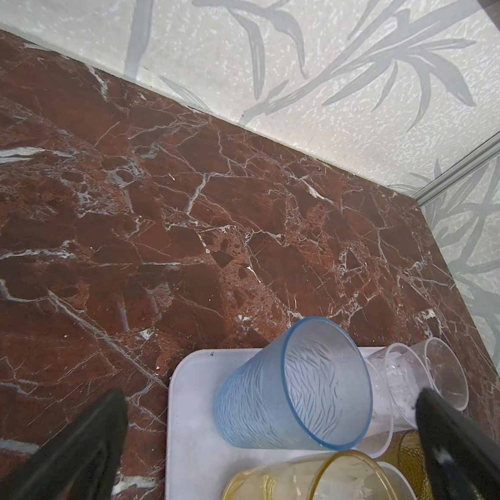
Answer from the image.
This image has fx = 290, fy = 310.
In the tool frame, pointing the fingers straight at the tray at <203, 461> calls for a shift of 0.062 metres to the left and 0.194 metres down.
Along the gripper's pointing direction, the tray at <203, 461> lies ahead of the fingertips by 0.089 metres.
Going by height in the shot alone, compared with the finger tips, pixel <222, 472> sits lower.
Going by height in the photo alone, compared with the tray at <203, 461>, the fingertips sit higher.
